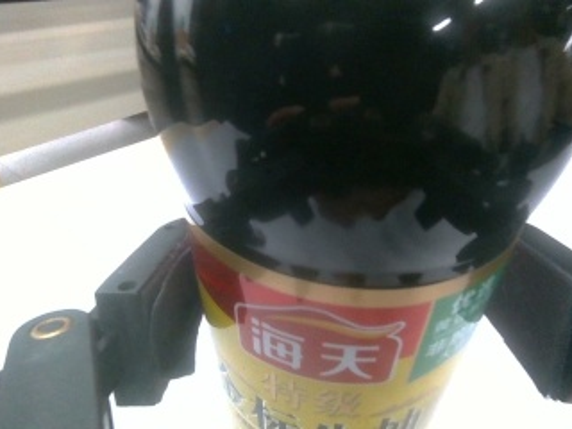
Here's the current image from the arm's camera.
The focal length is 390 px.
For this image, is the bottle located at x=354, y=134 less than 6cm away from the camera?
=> Yes
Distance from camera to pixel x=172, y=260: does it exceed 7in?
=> No
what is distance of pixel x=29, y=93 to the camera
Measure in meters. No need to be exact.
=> Approximately 1.23m
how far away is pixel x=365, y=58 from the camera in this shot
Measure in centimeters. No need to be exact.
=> Approximately 3cm
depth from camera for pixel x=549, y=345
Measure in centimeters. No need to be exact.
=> Approximately 7cm
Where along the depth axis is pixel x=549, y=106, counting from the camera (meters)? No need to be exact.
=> Approximately 0.03m
